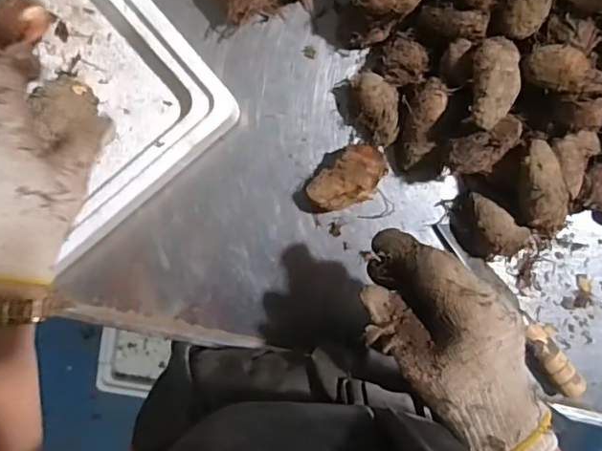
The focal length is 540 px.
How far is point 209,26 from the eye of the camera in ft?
1.606

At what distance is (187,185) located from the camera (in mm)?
504

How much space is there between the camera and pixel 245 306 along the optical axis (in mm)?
506

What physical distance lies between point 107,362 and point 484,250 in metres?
1.023

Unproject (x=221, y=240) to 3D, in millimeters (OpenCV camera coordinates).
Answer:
(-70, 14, 503)

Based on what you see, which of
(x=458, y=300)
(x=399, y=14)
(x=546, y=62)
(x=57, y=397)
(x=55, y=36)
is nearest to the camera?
(x=458, y=300)

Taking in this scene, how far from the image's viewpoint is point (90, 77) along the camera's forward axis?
0.475m

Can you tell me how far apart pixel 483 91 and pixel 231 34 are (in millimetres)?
229

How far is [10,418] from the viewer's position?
1.175ft

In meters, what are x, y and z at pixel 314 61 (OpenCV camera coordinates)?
(0.014, -0.146, 0.488)

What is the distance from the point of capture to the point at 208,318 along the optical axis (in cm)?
51.0

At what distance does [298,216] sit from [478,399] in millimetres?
241

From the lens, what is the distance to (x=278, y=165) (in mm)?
495

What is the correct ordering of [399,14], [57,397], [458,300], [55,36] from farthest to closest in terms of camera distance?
[57,397]
[55,36]
[399,14]
[458,300]

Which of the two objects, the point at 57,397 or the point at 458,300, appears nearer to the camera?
the point at 458,300

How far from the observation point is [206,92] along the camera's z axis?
1.466 feet

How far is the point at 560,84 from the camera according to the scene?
1.243 feet

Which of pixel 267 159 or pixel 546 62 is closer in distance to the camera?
pixel 546 62

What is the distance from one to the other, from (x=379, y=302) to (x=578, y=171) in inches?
8.58

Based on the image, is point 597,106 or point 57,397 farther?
point 57,397

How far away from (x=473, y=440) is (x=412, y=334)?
7.4 cm

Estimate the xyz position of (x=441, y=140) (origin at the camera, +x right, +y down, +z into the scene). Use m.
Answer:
(0.119, -0.071, 0.449)

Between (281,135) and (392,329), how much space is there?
22.0cm
